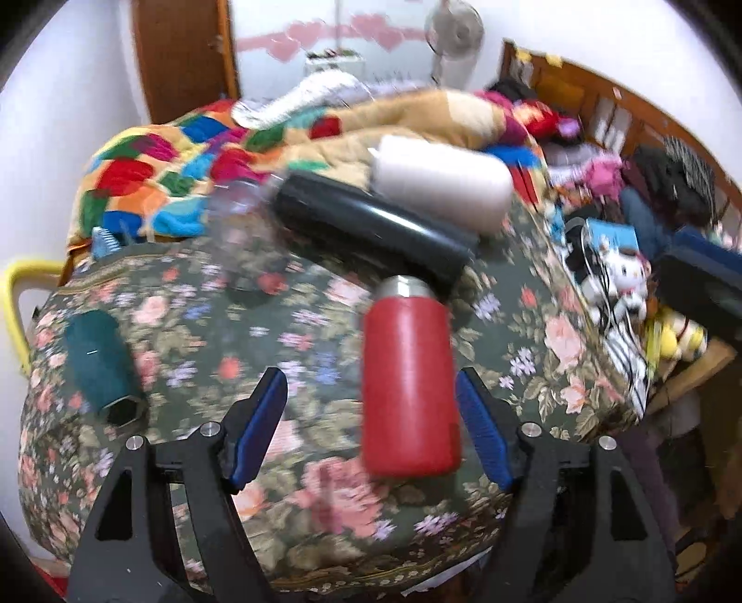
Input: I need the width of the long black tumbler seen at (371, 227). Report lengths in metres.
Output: about 0.053 m
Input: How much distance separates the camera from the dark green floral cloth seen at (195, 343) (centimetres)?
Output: about 21.6 cm
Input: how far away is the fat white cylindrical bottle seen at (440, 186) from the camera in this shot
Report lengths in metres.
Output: about 0.241 m
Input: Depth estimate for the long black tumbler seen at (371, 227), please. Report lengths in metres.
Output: about 0.220 m
